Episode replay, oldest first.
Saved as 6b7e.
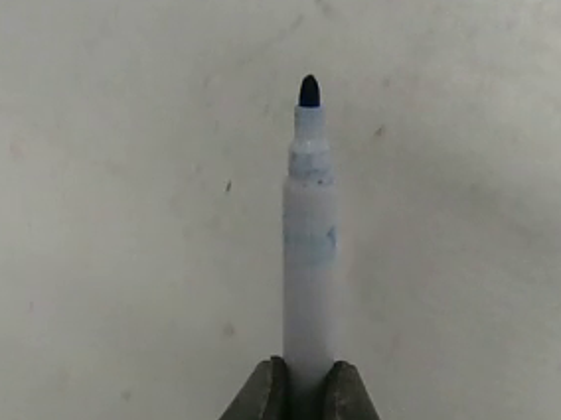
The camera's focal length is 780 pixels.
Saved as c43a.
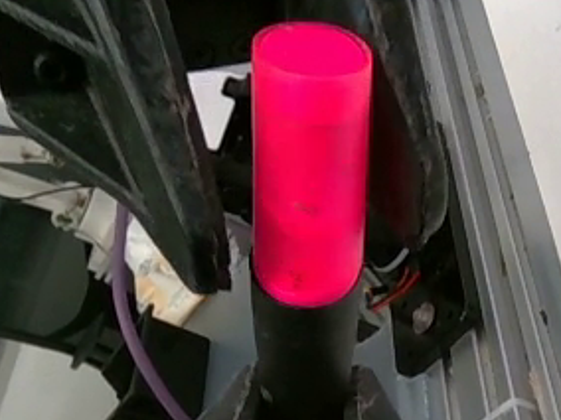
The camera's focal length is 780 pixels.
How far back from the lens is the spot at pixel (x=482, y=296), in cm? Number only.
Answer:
42.5
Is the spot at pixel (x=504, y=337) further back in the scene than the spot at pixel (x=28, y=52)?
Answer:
yes
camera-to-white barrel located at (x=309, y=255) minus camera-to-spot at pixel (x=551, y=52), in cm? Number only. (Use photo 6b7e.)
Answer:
-4.9
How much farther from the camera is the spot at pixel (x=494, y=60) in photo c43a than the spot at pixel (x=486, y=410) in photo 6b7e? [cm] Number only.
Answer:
33.9
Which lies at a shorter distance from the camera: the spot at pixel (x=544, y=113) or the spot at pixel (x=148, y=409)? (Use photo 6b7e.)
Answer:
spot at pixel (x=544, y=113)
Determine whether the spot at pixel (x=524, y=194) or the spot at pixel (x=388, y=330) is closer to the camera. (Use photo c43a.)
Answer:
spot at pixel (x=524, y=194)
